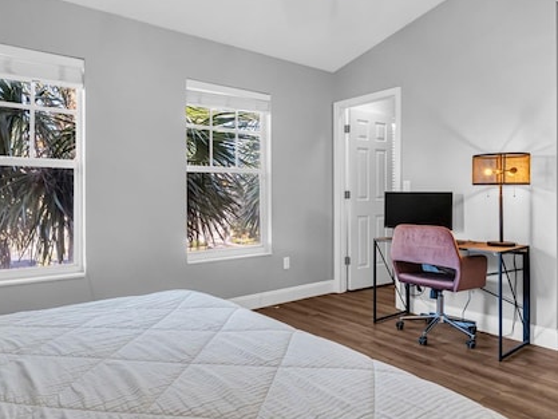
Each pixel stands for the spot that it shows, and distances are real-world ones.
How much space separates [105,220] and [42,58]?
47.9 inches

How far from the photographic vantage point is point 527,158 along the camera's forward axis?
3.00m

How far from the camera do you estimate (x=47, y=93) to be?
300 centimetres

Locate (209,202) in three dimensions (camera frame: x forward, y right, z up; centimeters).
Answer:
(393, -65, 6)

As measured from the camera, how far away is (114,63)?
3188mm

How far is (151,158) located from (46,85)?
0.91 metres

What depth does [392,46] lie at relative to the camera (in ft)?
13.4

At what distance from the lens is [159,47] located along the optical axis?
3.42 metres

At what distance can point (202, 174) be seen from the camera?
386 cm

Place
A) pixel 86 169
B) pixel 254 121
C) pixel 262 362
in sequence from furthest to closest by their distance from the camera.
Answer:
pixel 254 121 > pixel 86 169 > pixel 262 362

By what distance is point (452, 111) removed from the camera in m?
3.64

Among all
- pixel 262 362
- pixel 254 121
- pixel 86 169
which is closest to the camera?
pixel 262 362

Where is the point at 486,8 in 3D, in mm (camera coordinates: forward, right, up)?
(3406, 1659, 1610)

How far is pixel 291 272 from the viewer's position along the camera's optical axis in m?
4.42

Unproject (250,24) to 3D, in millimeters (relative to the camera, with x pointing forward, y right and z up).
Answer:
(3632, -246, 1605)

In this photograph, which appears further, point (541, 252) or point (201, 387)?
point (541, 252)

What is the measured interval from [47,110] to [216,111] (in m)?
1.44

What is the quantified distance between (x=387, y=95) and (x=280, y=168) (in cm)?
126

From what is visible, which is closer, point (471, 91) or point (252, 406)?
point (252, 406)

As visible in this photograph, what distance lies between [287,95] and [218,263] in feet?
6.00

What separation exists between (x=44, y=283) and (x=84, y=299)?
307 millimetres

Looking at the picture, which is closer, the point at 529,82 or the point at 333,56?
the point at 529,82

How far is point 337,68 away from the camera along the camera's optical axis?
4611 mm
